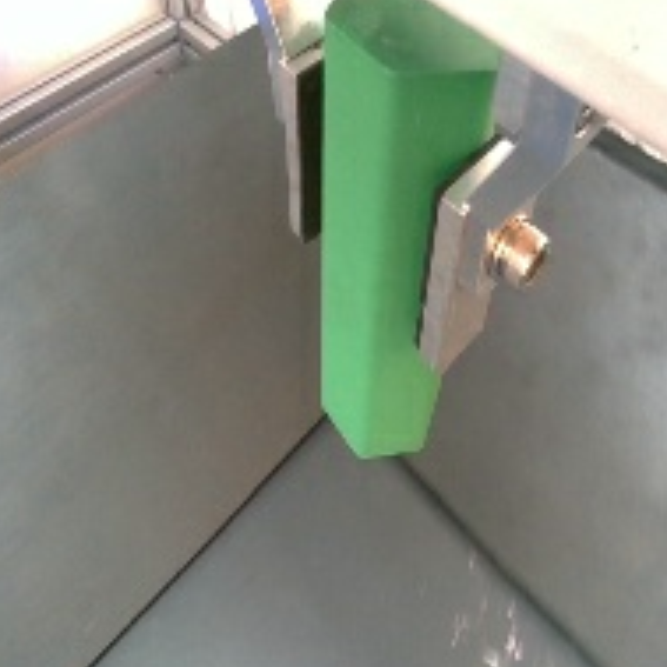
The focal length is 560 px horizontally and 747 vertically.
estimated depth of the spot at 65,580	32.6 centimeters
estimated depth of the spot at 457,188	12.0 centimeters
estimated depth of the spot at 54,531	32.4 centimeters
